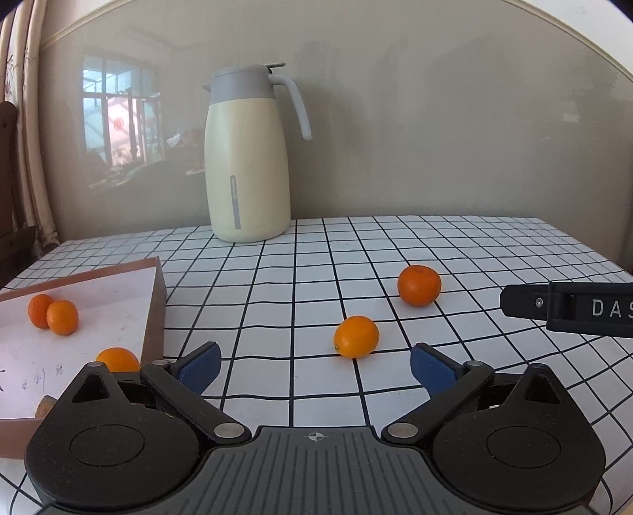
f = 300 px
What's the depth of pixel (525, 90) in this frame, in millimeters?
approximately 442 millimeters
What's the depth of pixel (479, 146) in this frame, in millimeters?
approximately 508 millimeters
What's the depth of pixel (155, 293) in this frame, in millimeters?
approximately 235 millimeters
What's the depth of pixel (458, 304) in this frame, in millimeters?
approximately 274 millimeters
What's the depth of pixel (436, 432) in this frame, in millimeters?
approximately 60 millimeters
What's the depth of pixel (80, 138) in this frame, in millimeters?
approximately 454 millimeters
